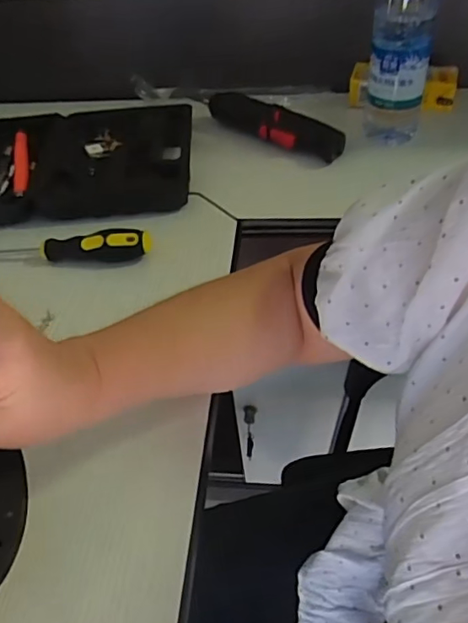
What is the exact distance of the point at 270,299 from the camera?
1.276 ft

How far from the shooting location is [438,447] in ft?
0.936

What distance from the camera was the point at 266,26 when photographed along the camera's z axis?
2.306 ft

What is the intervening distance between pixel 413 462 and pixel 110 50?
687 mm

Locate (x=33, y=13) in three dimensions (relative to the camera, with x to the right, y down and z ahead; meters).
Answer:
(-0.272, -0.404, 0.698)

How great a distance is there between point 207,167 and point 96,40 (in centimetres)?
28.8

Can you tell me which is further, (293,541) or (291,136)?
(291,136)

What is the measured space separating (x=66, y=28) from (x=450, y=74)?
519 millimetres

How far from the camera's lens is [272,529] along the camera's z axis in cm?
57.5

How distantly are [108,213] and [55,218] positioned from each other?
5.8 centimetres

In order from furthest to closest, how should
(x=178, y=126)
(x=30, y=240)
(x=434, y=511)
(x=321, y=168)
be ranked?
1. (x=178, y=126)
2. (x=321, y=168)
3. (x=30, y=240)
4. (x=434, y=511)

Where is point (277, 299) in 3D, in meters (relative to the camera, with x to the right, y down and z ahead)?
(0.032, -0.009, 0.392)

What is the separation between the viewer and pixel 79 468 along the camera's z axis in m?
0.368

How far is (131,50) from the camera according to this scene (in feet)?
2.391

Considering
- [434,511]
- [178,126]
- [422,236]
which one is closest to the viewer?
[434,511]

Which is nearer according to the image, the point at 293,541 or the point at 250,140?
the point at 293,541

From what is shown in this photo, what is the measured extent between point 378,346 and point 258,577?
1.014ft

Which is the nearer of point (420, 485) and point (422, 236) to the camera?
point (420, 485)

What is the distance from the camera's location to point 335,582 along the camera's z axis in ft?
1.641

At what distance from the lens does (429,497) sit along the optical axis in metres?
0.281

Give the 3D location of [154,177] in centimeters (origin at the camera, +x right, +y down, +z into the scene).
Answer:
(-8.7, -14.8, 57.8)

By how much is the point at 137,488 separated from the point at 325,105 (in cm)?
55.9

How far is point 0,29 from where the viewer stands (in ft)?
2.355
